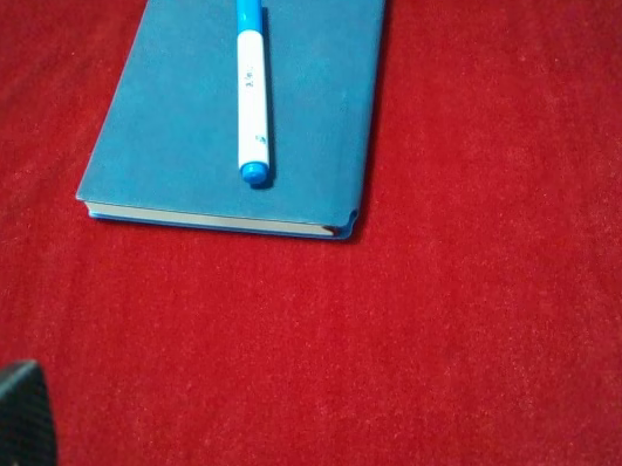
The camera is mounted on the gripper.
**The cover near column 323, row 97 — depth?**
41.5 centimeters

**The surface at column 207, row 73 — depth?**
42.8 centimeters

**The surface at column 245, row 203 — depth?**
37.8 centimeters

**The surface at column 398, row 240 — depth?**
38.1 centimeters

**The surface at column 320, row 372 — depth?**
34.4 centimeters

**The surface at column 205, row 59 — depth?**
43.4 centimeters

